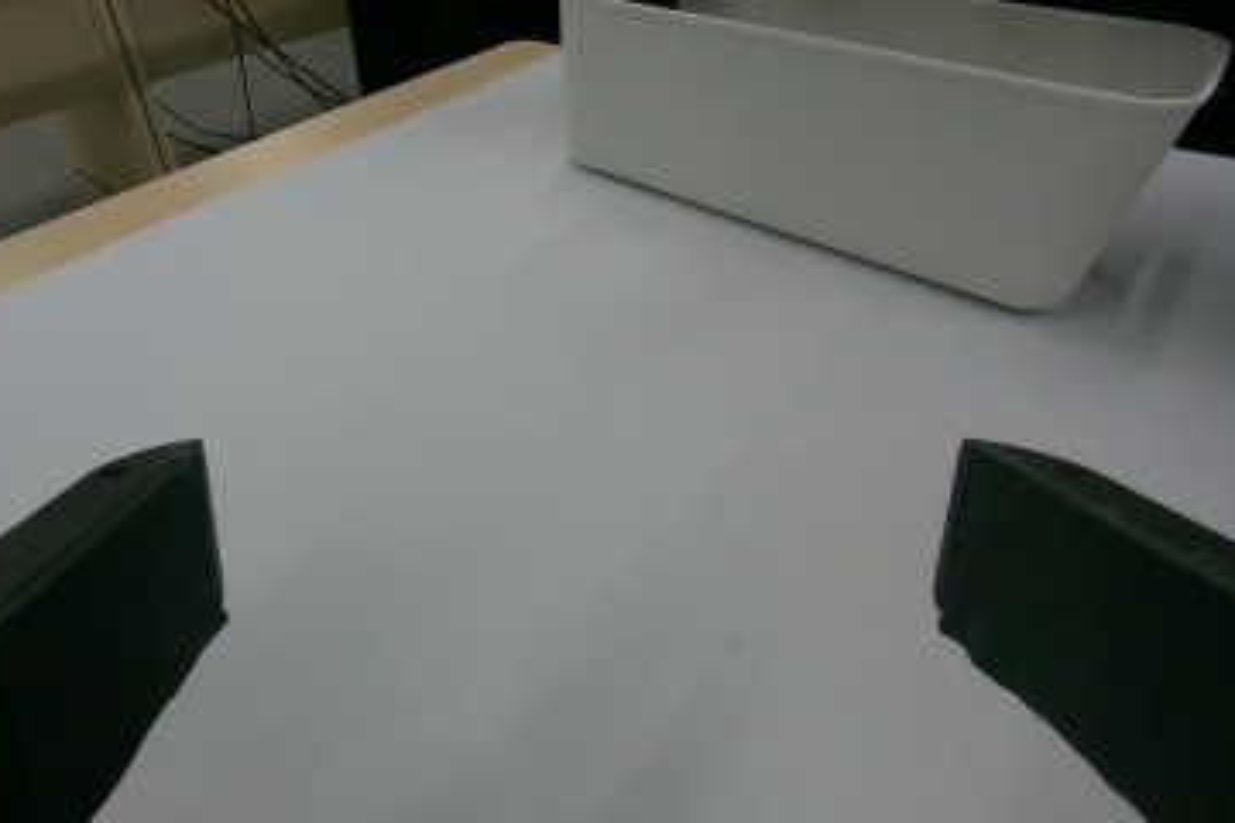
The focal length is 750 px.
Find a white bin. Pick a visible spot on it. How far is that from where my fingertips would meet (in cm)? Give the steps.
Where the fingertips would meet: at (585, 454), depth ≈ 11.2 cm
White bin: at (893, 156), depth ≈ 31.5 cm
Forward = object depth - fingertip depth = 31.5 - 11.2 = 20.3 cm
Right of the fingertips ≈ 15.1 cm
Down from the fingertips ≈ -11.5 cm
Total distance = sqrt(forward^2 + right^2 + down^2) = sqrt(20.3^2 + 15.1^2 + (-11.5)^2) = 27.8 cm
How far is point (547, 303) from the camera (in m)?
0.338
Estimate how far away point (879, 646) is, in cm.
21.0
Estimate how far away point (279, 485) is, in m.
0.257
